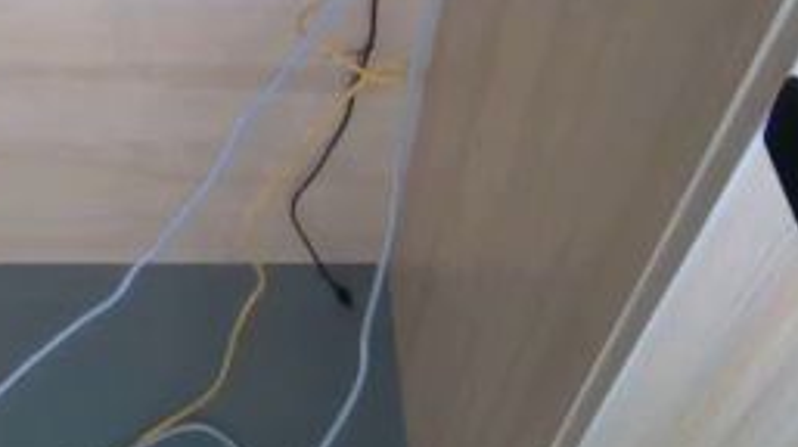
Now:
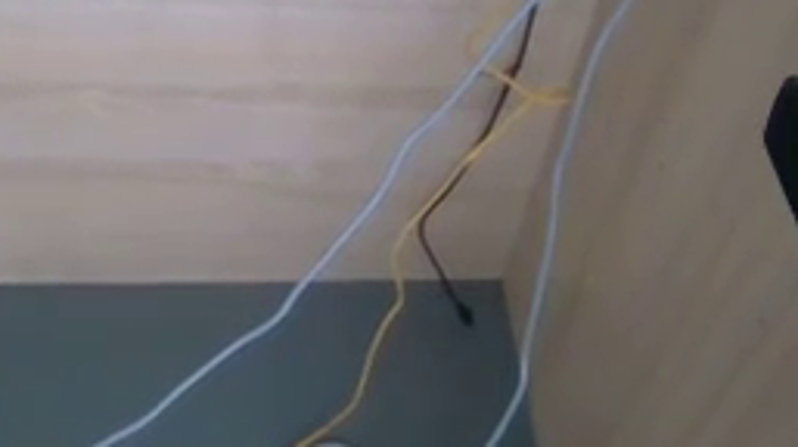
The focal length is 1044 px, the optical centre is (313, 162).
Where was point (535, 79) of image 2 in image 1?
[377, 58]
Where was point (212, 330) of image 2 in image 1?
[87, 309]
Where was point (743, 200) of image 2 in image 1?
[527, 176]
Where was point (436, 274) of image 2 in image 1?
[310, 257]
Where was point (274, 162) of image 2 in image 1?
[139, 142]
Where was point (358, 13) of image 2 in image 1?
out of view
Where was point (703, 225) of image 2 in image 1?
[503, 203]
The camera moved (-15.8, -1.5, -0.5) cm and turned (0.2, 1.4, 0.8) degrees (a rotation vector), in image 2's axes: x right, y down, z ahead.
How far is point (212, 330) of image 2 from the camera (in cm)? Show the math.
In image 1: (87, 309)
Lens distortion: small
Corrected for the turn = (87, 309) rotated by (-0.2, -1.4, -0.8) degrees = (62, 317)
Shift in x = 62 - 212 = -150 px
Pixels from centre = 62 - 313 = -251 px
Depth = (focal length · move right - pixels from centre · move ahead) / shift = (1044 · (-15.8) - (-251) · (-0.5)) / (-150) = (-16495.2 - 125.5) / (-150) = -16620.7 / (-150) = 110.8 cm
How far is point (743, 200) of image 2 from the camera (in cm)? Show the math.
In image 1: (527, 176)
Lens distortion: small
Corrected for the turn = (527, 176) rotated by (-0.2, -1.4, -0.8) degrees = (501, 177)
Shift in x = 501 - 743 = -242 px
Pixels from centre = 501 - 313 = 188 px
Depth = (focal length · move right - pixels from centre · move ahead) / shift = (1044 · (-15.8) - 188 · (-0.5)) / (-242) = (-16495.2 - (-94)) / (-242) = -16401.2 / (-242) = 67.8 cm
